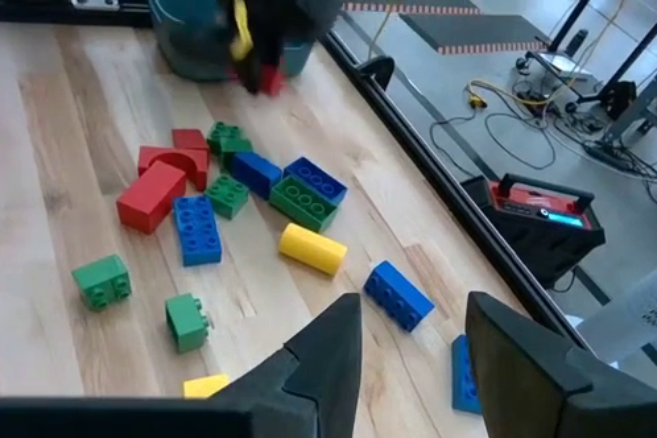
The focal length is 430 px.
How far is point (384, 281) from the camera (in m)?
0.396
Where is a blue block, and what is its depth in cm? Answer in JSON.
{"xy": [388, 288], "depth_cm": 39.5}
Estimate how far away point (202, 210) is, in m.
0.386
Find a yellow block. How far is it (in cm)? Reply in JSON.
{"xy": [198, 388], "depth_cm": 28.9}
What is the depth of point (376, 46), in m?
2.873
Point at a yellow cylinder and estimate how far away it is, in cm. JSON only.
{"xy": [321, 252], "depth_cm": 40.0}
